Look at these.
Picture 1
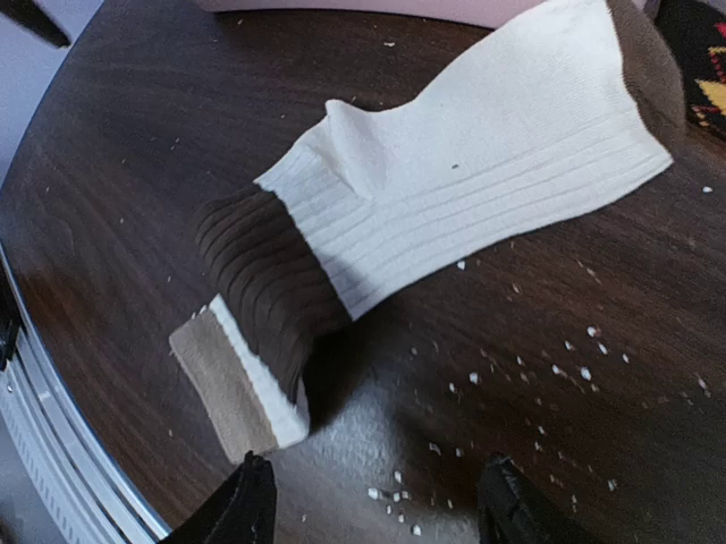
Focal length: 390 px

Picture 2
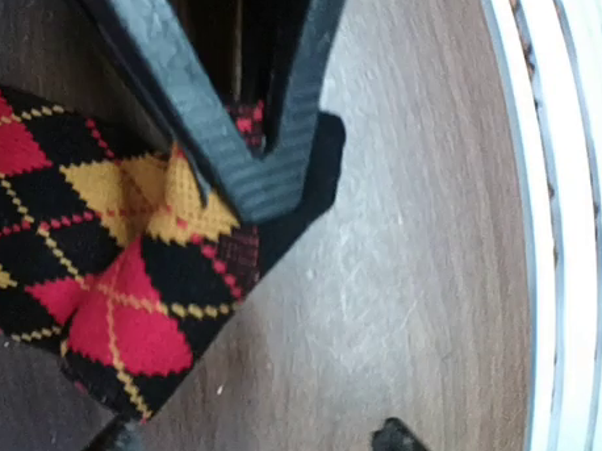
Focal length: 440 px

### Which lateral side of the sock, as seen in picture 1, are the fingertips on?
Left.

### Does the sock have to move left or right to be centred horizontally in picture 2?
Right.

